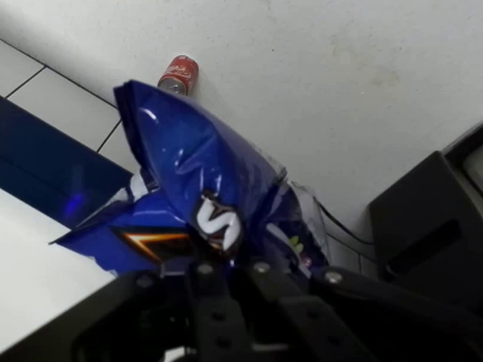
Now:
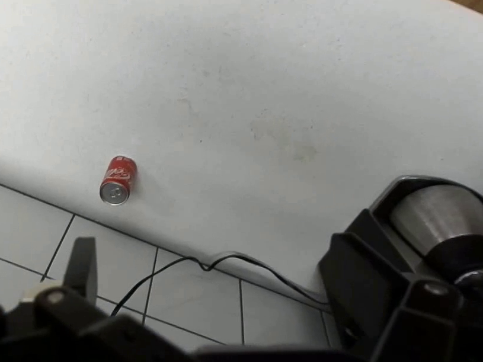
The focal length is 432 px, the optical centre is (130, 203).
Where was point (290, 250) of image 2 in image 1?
[342, 185]
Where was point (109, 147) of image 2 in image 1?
[173, 45]
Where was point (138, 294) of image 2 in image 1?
hidden
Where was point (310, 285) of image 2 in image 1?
[354, 226]
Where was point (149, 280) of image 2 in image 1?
hidden
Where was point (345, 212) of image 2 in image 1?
[413, 151]
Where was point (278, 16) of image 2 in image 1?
out of view
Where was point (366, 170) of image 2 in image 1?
[450, 107]
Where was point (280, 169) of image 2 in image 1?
[353, 92]
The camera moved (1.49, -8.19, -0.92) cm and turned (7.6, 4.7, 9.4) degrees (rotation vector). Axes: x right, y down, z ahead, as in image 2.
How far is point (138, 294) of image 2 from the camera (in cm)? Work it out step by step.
Match in image 1: hidden, so can't triangulate
Estimated depth ≈ 84.5 cm
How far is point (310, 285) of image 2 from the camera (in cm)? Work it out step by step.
Match in image 1: (354, 226)
Lens distortion: small
Without the rotation = (354, 226) rotated by (-7.6, -4.7, -9.4) degrees = (318, 249)
Parallax in y = 249 − 285 = -36 px
Pixels from centre = 249 − 203 = 46 px
Depth = (focal length × move down − pixels from centre × move ahead) / parallax = (432 × (-8.19) − 46 × (-0.92)) / (-36) = (-3538.08 − (-42.32)) / (-36) = -3495.76 / (-36) = 97.1 cm
